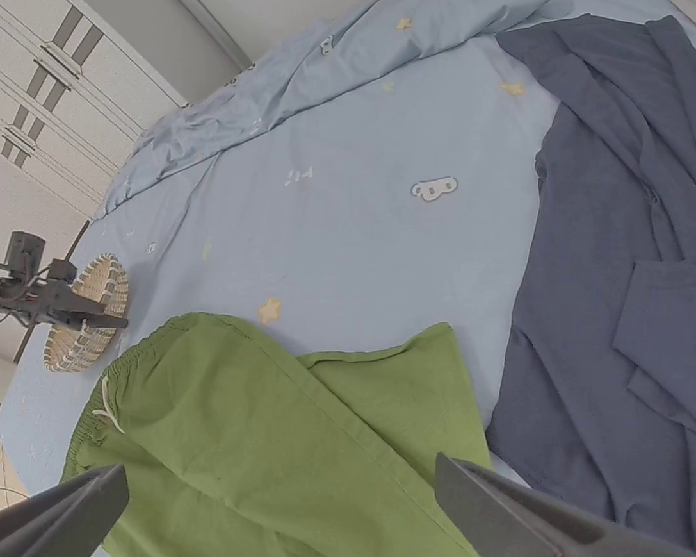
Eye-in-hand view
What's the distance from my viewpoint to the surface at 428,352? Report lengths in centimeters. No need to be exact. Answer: 26 cm
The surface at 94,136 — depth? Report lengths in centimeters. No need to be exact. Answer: 137 cm
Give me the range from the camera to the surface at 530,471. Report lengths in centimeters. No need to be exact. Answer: 19 cm
